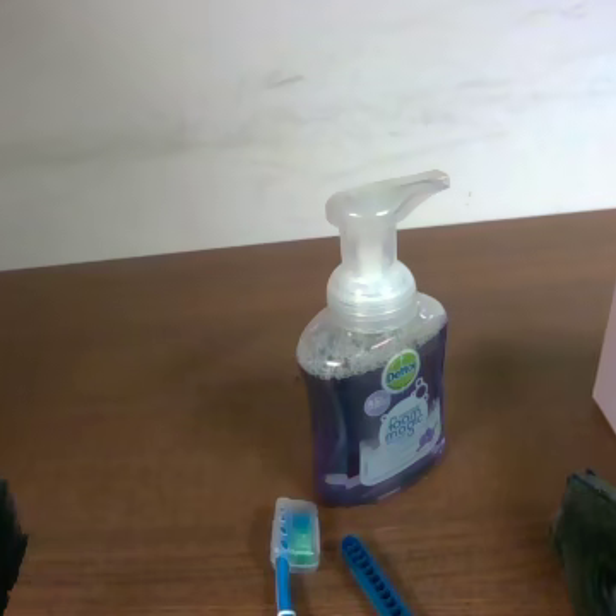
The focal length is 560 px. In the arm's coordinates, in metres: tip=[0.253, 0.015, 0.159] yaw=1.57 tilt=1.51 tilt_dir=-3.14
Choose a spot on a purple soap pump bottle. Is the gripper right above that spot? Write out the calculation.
Purple soap pump bottle: at (372, 343)
Spot straight below the gripper: below the image
Offset right in the image ≈ 0.029 m
Offset up in the image ≈ 0.148 m
Image right, in the arm's axes = (cos(yaw), sin(yaw)) = (cos(1.57), sin(1.57)) = (0.001, 1.000)
Image up, in the arm's axes = (-sin(yaw), cos(yaw)) = (-1.000, 0.001)
Move = offset right · image right + offset up · image up = 0.029 · (0.001, 1.000) + 0.148 · (-1.000, 0.001) = (-0.148, 0.029) m
Goal = tip + move = (0.253, 0.015) + (-0.148, 0.029) = (0.105, 0.044) m
Distance to move = √((-0.148)² + 0.029²) = 0.151 m
Lined up (within 0.02 m)? 0.151 ≥ 0.02, so no
